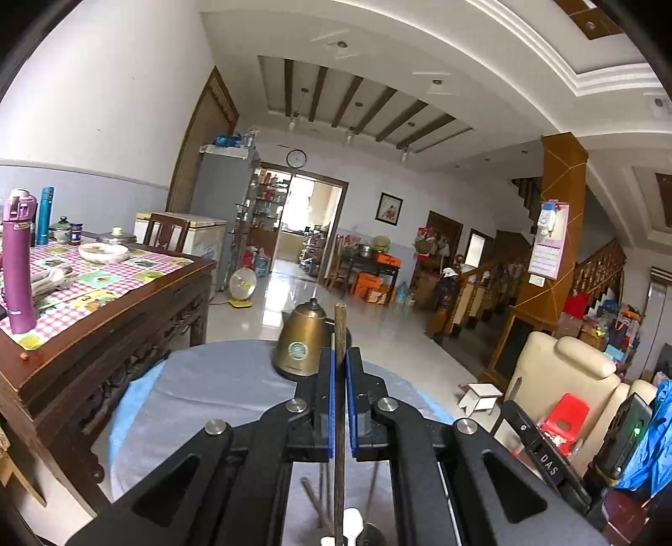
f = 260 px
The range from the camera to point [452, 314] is 327 centimeters.
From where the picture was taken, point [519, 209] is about 449 centimeters away.
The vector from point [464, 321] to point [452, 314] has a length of 25 centimeters.
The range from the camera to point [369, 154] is 460 centimeters.
